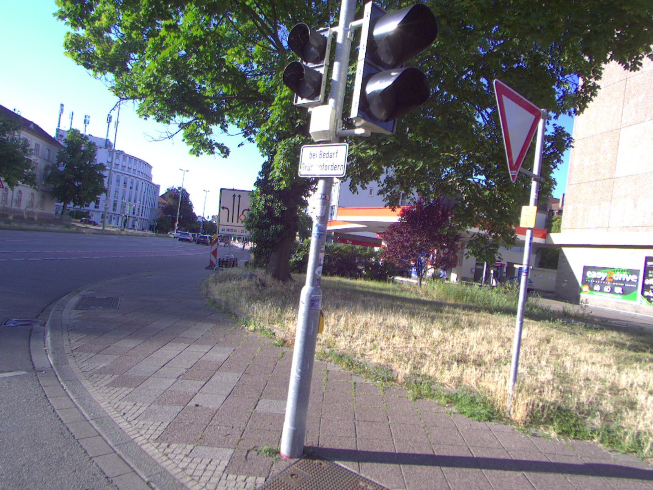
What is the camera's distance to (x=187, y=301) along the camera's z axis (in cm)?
845

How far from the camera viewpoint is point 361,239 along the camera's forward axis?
48.4 metres

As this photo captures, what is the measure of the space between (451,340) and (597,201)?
2236 centimetres

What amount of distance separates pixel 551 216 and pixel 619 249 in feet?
204

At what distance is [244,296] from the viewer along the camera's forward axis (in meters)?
8.72

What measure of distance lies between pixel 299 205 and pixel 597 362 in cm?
785

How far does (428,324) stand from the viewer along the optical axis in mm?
7667

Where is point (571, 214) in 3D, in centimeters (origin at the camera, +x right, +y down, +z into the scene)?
(1556, -183, 2509)

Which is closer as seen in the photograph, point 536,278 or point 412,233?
point 412,233

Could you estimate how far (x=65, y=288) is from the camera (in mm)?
9265

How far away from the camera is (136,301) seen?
7939 mm

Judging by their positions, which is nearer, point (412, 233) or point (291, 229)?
point (291, 229)

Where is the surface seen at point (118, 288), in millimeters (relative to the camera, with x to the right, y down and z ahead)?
(-4796, 971, 9463)

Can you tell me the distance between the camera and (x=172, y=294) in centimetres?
933

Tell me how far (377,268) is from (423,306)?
776 centimetres

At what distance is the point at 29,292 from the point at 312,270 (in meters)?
11.4

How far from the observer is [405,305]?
10311mm

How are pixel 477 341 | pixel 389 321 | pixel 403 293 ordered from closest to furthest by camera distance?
pixel 477 341, pixel 389 321, pixel 403 293

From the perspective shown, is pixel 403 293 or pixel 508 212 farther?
pixel 403 293

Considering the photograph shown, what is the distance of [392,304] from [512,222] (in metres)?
3.49

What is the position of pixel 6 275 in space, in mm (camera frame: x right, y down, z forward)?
(-7592, 700, 9817)

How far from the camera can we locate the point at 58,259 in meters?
14.3

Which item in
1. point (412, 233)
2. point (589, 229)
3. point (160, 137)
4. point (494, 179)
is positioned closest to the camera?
point (494, 179)
